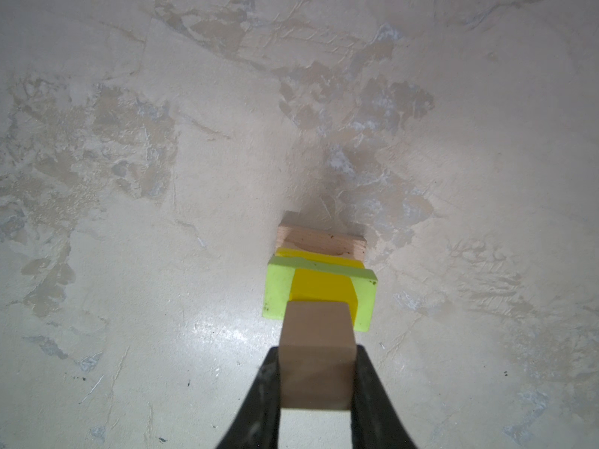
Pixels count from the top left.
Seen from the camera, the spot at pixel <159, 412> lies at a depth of 260 mm.
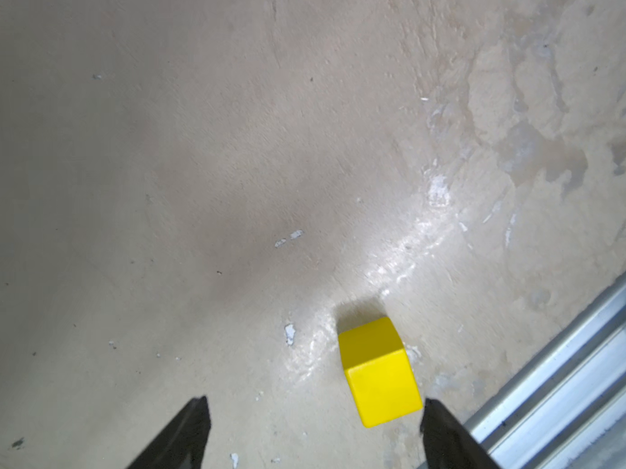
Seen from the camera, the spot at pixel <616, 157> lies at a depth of 152 mm.
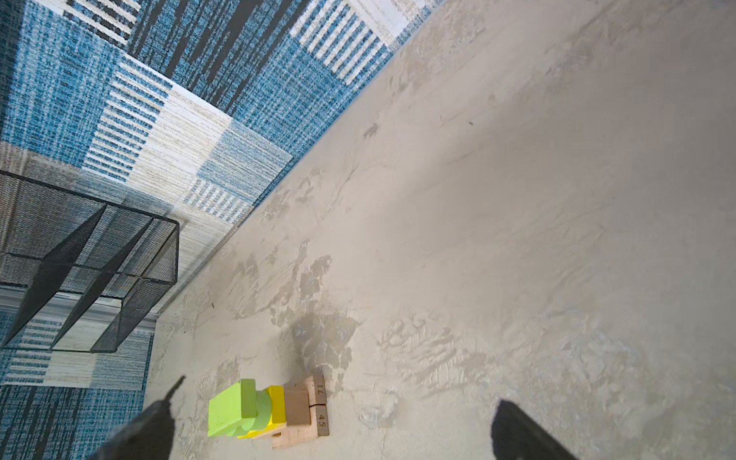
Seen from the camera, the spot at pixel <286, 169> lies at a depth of 556 mm.
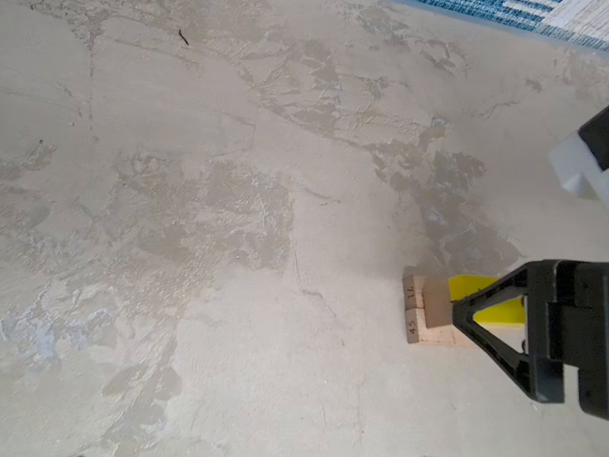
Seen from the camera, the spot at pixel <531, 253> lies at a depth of 410 mm.
